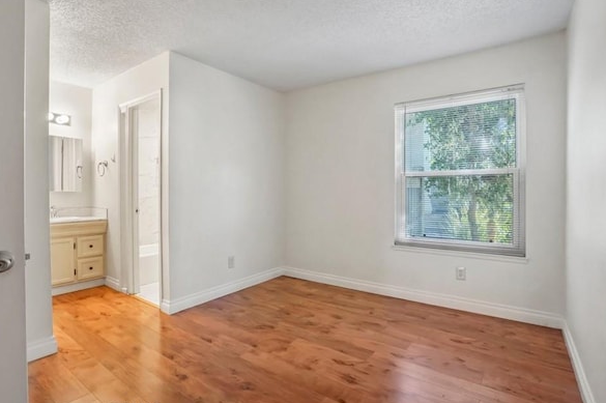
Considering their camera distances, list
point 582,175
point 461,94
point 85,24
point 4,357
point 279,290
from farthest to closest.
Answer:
point 279,290
point 461,94
point 85,24
point 582,175
point 4,357

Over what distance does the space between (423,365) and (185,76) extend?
318cm

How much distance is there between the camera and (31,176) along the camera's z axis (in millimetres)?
2201

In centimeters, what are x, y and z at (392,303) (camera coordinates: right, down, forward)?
(91, 104, 341)

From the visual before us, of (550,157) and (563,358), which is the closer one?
(563,358)

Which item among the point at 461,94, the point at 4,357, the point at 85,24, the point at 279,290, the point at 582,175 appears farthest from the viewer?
the point at 279,290

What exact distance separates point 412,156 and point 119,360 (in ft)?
10.3

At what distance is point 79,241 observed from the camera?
366 centimetres

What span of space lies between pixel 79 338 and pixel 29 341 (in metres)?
0.38

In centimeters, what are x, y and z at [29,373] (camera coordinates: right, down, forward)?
(-173, 109, 203)

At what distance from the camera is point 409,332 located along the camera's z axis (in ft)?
8.99

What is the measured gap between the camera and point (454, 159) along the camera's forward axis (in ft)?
10.7

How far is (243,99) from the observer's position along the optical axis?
3.87 meters

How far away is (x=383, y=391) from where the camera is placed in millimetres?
1928

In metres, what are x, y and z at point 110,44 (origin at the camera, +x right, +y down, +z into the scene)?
(-1.70, -1.39, 2.82)

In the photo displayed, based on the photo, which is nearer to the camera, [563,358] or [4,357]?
[4,357]

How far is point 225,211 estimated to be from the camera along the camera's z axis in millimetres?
3648

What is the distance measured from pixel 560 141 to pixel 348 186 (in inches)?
77.9

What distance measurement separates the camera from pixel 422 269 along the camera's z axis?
3.42 m

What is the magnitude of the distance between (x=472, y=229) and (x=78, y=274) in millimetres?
4245

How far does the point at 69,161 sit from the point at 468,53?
4571mm

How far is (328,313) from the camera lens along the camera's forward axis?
313cm

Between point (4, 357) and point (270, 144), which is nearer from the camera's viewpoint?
point (4, 357)
